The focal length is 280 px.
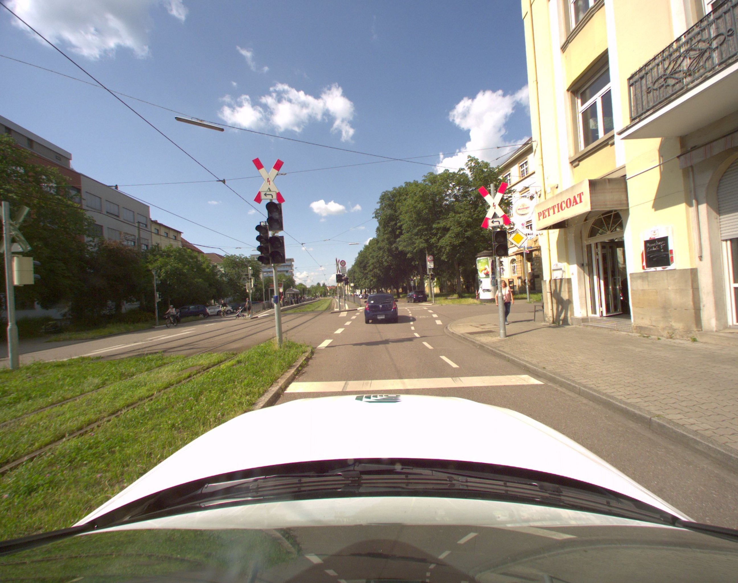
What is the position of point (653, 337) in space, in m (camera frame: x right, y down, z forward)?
(6.16, 1.05, 6.10)

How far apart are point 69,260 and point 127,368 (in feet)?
75.3

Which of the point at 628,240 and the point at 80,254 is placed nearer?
the point at 628,240

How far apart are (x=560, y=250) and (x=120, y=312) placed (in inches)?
1487

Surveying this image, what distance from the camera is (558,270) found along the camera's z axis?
30.5ft

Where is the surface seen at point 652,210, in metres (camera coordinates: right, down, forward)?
(6.25, -1.76, 6.21)

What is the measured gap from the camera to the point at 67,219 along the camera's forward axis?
63.3 ft

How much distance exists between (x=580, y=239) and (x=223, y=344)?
12379mm

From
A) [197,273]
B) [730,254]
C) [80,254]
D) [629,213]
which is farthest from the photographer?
[197,273]

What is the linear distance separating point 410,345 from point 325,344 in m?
2.64

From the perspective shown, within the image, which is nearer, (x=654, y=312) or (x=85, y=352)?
(x=654, y=312)

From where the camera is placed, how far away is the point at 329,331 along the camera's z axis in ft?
37.8

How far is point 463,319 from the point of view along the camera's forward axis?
1330 cm

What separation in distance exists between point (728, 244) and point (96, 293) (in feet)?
118

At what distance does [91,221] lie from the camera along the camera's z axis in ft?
73.1

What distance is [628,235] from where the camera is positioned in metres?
6.90

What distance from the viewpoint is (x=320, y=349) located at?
7.86 metres

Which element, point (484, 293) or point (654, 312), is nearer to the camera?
point (654, 312)

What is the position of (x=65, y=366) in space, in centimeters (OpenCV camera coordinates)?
(-850, 209, 759)

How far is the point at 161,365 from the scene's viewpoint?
6.96 metres

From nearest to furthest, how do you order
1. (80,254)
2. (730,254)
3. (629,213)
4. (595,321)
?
(730,254), (629,213), (595,321), (80,254)

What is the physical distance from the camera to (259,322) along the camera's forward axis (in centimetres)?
1834

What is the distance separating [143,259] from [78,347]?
2566cm
